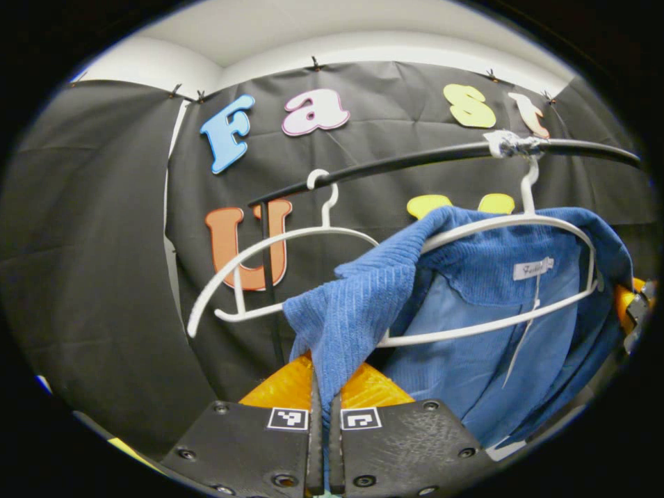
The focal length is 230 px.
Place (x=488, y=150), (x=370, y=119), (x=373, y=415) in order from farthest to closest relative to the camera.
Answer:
(x=370, y=119)
(x=488, y=150)
(x=373, y=415)

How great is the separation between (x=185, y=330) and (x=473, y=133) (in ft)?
4.015

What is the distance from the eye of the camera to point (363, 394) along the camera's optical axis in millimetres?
79

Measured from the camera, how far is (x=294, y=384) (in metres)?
0.088

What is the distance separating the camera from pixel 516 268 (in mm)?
141

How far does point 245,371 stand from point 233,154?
2.782ft

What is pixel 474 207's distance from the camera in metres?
0.514

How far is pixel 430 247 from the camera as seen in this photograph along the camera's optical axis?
15.2 cm

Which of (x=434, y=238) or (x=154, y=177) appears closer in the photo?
(x=434, y=238)

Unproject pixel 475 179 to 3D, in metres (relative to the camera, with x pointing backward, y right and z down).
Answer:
(-0.516, 0.416, -0.231)

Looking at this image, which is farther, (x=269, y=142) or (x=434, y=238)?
(x=269, y=142)

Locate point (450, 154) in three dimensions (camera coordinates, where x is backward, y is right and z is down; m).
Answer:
(-0.170, 0.112, -0.102)

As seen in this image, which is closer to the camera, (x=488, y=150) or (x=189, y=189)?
(x=488, y=150)

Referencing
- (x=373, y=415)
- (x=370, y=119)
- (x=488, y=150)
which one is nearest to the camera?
(x=373, y=415)

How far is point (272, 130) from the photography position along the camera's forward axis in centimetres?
59.0

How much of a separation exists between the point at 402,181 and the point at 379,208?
0.105 meters

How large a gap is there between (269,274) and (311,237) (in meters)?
0.205

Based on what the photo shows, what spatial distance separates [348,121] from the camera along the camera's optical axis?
0.554 metres

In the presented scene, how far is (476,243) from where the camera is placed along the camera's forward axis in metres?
0.149

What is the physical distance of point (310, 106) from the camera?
1.858 feet

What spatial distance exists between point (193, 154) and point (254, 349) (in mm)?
806

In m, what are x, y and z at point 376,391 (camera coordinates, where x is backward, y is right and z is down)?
(-0.082, 0.021, 0.075)

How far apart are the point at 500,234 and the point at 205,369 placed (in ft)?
3.257
